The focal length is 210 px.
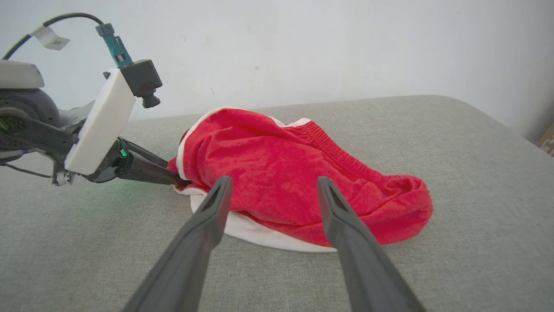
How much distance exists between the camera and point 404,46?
505 mm

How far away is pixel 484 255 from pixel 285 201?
0.594 ft

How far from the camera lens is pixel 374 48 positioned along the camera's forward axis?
508mm

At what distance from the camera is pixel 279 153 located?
0.690ft

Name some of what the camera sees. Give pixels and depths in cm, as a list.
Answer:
- white wall (303,43): 49.7 cm

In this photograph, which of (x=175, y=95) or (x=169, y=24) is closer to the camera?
(x=169, y=24)

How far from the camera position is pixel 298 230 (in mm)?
190

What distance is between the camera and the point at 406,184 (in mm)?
189

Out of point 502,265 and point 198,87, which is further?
point 198,87

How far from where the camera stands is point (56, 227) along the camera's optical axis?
0.740 ft

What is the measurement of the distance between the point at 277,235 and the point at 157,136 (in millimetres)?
287

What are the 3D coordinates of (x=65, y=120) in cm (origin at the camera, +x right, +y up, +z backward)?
(-18.0, 3.0, -17.5)

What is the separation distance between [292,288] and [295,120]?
10.55 inches

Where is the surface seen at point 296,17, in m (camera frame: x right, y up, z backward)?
(0.044, 0.301, -0.461)

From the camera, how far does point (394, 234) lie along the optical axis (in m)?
0.175

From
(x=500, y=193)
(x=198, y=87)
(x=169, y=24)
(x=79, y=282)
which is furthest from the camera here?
(x=198, y=87)

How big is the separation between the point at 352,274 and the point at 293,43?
524mm

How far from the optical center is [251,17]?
458 mm
